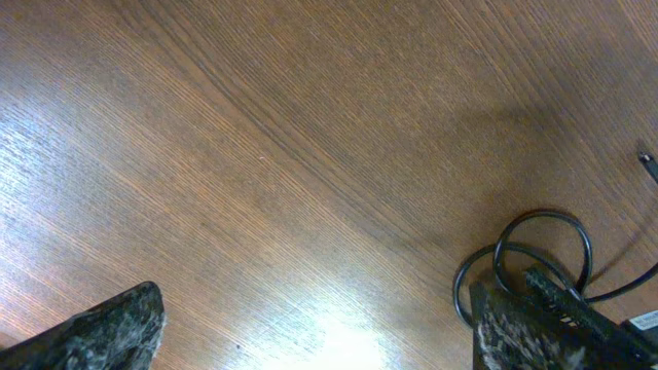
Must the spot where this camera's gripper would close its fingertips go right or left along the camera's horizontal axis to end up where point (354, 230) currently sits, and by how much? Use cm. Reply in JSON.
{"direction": "right", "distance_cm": 2.3}

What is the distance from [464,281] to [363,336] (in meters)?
0.115

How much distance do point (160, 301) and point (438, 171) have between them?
0.817ft

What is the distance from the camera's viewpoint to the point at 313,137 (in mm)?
276

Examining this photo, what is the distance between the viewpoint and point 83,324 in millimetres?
68

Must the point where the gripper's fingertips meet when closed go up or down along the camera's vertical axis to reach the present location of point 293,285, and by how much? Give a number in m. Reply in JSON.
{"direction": "down", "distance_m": 0.060}

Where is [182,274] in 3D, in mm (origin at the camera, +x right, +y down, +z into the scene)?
(-134, 81, 302)

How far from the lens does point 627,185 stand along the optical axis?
1.026 ft

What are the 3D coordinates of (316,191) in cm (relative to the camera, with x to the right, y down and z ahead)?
(-1.2, 0.5, 29.0)

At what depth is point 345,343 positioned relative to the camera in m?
0.339

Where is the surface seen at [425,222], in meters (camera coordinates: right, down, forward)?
(0.087, 0.034, 0.306)

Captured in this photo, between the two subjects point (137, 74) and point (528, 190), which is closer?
point (137, 74)

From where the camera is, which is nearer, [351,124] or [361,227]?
[351,124]

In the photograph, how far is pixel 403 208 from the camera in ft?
0.986

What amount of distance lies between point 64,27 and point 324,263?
0.273 m

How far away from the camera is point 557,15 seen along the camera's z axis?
0.866ft

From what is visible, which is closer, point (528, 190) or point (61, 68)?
point (61, 68)

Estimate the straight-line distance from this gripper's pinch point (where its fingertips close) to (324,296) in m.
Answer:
0.237

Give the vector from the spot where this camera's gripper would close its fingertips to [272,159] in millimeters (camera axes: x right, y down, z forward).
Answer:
(-47, -55, 183)

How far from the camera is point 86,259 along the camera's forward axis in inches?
11.44

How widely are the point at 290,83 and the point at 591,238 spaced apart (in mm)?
325

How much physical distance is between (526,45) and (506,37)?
0.064ft

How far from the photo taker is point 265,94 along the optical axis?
0.863ft

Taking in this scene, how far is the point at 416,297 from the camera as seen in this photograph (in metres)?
0.329

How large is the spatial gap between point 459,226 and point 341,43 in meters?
0.192
